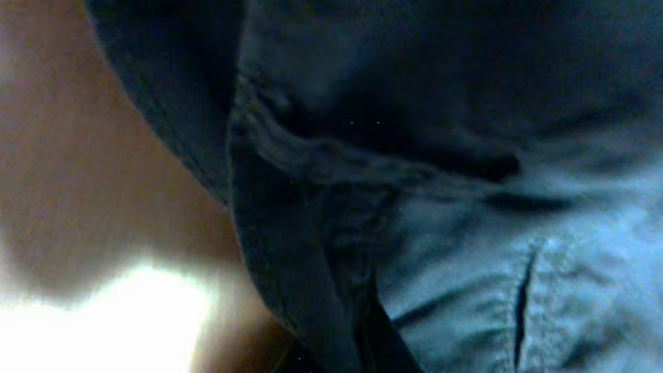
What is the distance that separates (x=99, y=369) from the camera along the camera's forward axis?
9.6 centimetres

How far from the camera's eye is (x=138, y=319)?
95 mm

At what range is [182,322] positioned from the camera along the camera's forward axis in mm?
100

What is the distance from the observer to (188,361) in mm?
106

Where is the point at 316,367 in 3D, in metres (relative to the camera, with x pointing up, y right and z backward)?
(-0.030, -0.002, -0.062)

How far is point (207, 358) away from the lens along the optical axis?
0.11 m

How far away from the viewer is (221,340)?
0.353 ft

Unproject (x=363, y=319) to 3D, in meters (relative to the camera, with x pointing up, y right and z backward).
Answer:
(-0.028, 0.007, -0.079)

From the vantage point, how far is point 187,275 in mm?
96

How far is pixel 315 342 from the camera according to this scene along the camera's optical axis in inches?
2.74

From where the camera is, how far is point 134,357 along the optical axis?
9.8 centimetres

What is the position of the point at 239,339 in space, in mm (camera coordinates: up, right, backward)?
(-45, -27, -110)
